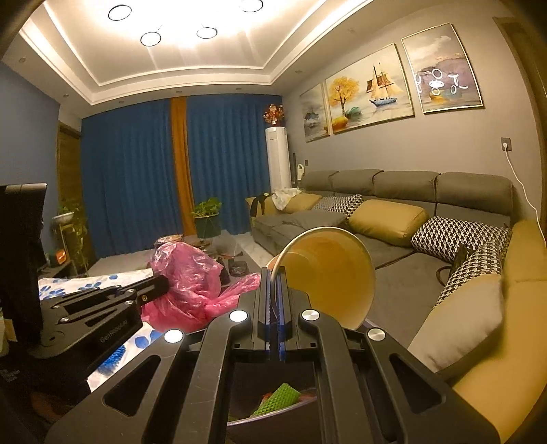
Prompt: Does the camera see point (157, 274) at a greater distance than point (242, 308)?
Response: Yes.

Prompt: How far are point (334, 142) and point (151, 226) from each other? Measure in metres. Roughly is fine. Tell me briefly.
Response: Just about 3.0 m.

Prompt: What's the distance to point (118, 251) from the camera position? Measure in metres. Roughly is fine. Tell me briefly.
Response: It's about 2.8 m away.

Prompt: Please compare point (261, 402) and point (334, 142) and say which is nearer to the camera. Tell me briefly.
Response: The closer one is point (261, 402).

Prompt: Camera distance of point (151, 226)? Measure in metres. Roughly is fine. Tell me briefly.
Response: Approximately 3.0 m.

